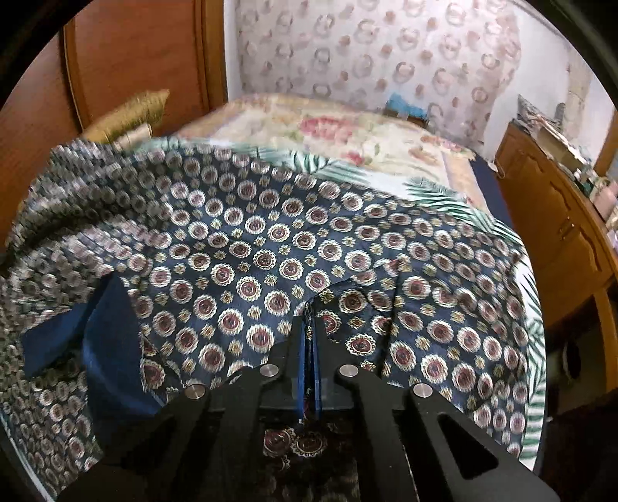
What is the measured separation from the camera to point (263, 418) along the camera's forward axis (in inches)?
2.58

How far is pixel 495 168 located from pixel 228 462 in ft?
7.59

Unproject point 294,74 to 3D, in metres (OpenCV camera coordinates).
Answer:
(-0.107, -1.606, 1.569)

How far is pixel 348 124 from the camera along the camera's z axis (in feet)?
3.45

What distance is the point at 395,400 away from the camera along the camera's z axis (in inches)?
2.63

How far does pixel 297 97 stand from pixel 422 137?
0.78 m

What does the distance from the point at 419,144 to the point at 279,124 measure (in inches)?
27.35

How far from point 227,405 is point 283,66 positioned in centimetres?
226.8

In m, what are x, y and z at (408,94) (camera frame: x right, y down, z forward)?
(0.804, -1.352, 1.435)

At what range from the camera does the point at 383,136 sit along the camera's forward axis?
99.7 cm

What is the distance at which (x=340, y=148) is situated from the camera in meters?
0.89

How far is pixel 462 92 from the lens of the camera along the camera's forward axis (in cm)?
121.2

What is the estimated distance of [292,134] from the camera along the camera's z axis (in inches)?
36.67

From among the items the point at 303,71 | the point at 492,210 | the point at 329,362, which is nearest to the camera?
the point at 329,362

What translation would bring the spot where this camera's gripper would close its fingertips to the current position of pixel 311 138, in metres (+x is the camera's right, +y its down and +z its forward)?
(0.014, -0.573, 0.795)

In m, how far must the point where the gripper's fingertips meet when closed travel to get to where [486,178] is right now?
1.30

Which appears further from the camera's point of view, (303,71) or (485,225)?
(303,71)

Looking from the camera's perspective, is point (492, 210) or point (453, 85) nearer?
point (492, 210)

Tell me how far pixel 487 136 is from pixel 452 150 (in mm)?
942

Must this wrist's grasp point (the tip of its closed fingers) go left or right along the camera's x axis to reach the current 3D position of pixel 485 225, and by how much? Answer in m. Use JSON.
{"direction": "right", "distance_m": 0.204}

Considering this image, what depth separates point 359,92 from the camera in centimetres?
157.1

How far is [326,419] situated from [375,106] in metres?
2.14

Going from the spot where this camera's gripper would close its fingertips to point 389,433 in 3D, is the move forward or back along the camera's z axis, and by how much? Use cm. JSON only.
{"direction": "back", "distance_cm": 7.7}

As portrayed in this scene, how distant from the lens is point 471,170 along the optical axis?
93.8 cm

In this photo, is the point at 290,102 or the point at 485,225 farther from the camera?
the point at 290,102

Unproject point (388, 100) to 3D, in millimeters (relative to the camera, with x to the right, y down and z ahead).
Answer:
(655, -1327, 1534)

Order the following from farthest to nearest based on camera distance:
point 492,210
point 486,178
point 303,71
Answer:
point 303,71 > point 486,178 > point 492,210
